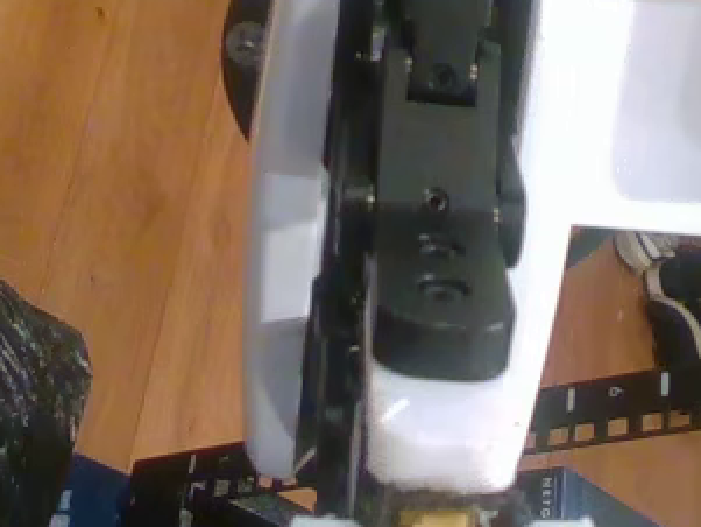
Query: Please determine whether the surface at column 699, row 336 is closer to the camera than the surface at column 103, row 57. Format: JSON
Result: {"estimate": false}
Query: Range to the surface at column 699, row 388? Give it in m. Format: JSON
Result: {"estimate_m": 0.57}
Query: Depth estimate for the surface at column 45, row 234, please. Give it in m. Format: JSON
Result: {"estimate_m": 1.90}
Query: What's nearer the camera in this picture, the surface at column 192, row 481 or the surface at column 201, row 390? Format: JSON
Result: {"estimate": "surface at column 192, row 481"}
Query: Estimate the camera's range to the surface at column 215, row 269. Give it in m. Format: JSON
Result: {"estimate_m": 2.15}
